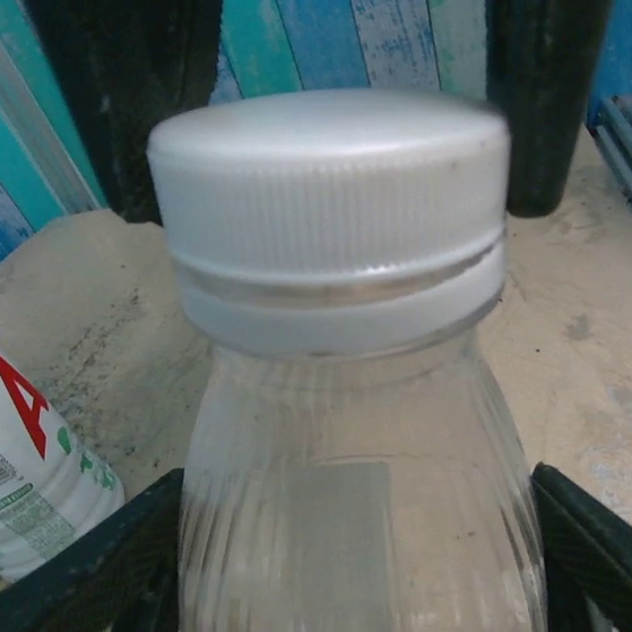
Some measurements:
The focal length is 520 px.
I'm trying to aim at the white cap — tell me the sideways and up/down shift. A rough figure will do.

0 inches left, 2 inches up

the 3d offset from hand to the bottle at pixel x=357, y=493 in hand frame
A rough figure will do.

0 inches left, 1 inch up, 1 inch back

